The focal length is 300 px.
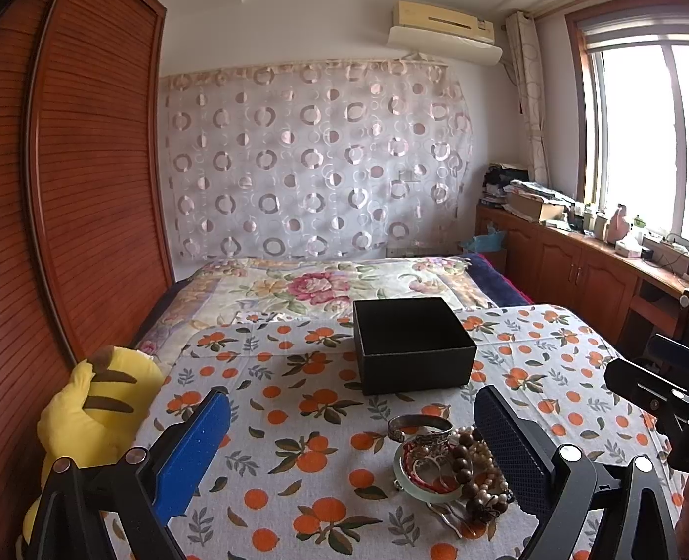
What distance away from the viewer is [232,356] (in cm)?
39.2

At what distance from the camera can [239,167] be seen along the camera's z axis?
1.976 metres

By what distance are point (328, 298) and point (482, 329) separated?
796 millimetres

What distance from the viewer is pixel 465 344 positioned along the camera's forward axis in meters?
0.326

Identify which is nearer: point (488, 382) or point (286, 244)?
point (488, 382)

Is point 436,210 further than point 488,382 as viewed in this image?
Yes

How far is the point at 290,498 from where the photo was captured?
0.200 meters

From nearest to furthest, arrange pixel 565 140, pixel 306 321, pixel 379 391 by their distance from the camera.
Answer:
pixel 379 391 < pixel 306 321 < pixel 565 140

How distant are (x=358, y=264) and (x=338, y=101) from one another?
1258mm

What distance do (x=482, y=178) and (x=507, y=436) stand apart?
8.210ft

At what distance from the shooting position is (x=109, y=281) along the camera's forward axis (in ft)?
2.549

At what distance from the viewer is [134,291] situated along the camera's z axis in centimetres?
93.5

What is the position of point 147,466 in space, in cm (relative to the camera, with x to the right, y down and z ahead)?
(-5.3, 4.8, 5.6)

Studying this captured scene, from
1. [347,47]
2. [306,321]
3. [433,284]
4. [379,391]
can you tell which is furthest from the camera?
[347,47]

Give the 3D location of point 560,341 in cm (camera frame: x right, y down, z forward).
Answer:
(34.0, 9.1, 38.5)

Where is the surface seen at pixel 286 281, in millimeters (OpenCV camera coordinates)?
(-257, 7, 1344)

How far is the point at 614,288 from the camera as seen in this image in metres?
1.001

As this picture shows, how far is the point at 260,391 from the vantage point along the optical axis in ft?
1.072

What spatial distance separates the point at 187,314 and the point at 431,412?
90.0 centimetres

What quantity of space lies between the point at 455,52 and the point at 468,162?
915mm

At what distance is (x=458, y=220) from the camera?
88.64 inches

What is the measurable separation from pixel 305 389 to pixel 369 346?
0.115 metres

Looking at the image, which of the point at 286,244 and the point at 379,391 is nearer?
the point at 379,391
